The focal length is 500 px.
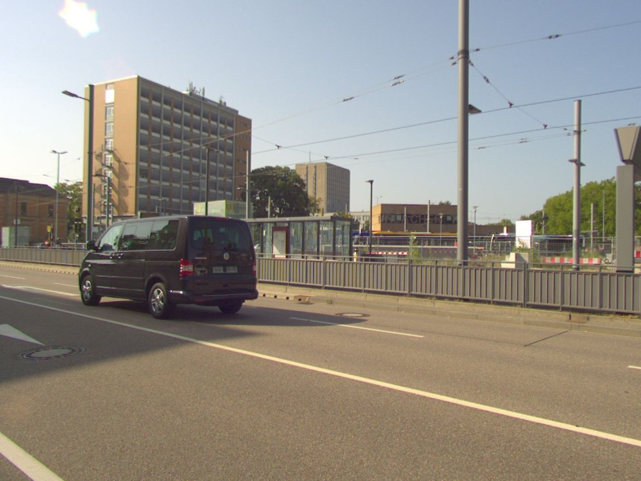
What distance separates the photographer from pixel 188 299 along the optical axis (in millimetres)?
8653

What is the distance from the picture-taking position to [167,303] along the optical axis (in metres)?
9.04

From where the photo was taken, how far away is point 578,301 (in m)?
9.89

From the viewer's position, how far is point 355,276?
13.6 metres

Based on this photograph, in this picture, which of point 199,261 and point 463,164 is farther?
point 463,164

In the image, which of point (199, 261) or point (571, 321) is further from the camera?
point (571, 321)

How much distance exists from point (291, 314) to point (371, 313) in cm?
193

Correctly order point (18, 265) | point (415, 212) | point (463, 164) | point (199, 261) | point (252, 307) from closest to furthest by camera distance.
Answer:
point (199, 261) → point (252, 307) → point (463, 164) → point (18, 265) → point (415, 212)

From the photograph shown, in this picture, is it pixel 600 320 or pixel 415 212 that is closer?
pixel 600 320

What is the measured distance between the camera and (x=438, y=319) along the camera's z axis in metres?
10.7

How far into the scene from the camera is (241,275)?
8.91 metres

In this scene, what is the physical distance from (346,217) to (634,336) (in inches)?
962

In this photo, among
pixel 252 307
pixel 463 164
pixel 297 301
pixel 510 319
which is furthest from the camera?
pixel 297 301

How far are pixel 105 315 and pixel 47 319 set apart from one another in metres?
1.02

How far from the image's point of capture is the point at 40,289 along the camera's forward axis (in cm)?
1584

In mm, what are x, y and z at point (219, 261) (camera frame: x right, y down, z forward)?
(-1739, 339, 8621)

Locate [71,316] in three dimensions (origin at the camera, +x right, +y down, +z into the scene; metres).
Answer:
(-4.69, 1.40, 9.47)

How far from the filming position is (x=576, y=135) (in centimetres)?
1955

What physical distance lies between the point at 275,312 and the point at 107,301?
3652mm

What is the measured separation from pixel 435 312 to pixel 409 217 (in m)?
66.5

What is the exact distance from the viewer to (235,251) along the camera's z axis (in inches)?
350

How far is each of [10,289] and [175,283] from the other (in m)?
9.65

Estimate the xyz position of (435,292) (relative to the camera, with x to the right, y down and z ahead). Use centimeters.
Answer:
(275, 120, 1200)
